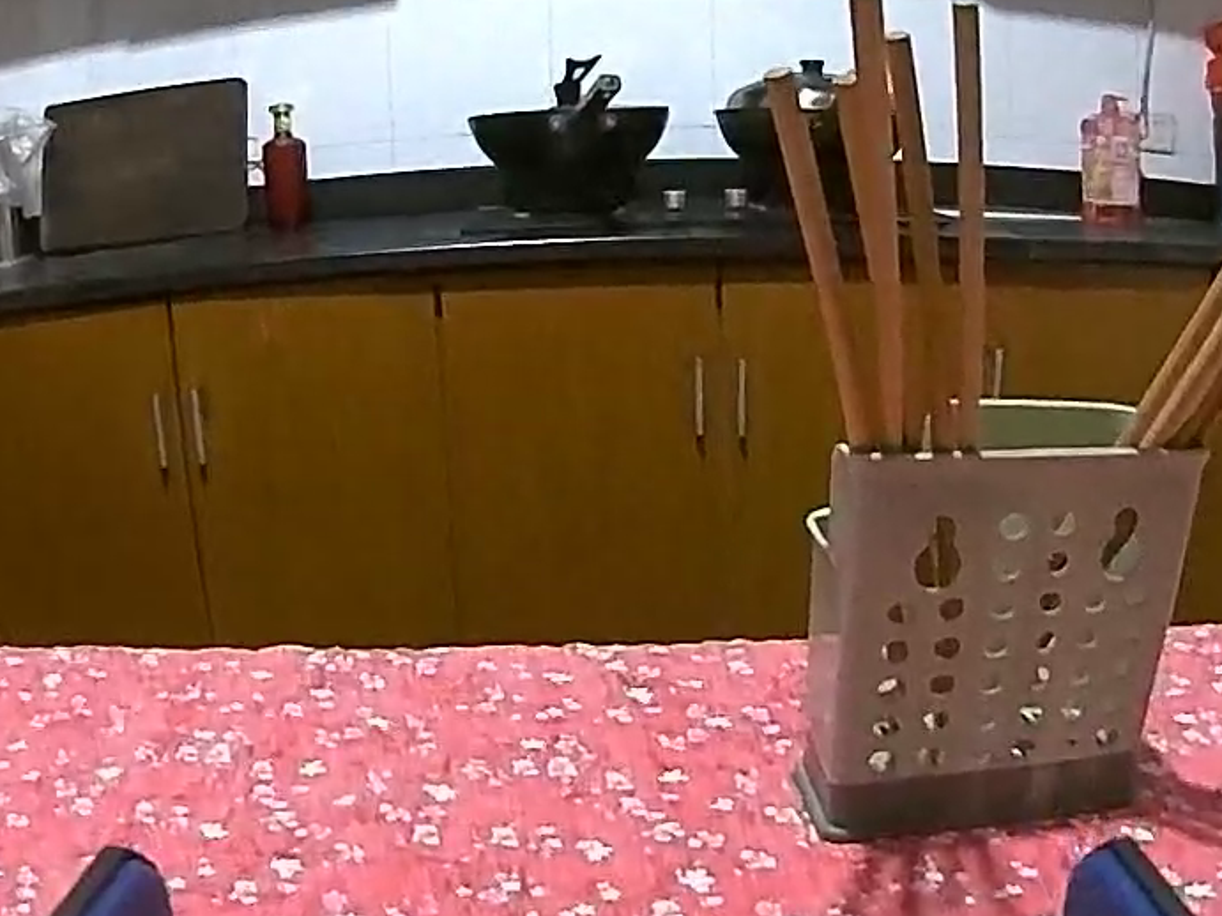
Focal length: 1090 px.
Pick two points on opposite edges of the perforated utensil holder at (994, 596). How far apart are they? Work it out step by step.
Actual size ≈ 15.7 cm
Edge pixels: (993, 825), (1008, 402)
Size in the image = √((1008 − 993)² + (825 − 402)²) = 423 px
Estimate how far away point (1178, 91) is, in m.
1.920
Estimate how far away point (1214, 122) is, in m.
1.941
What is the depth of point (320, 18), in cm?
178.7
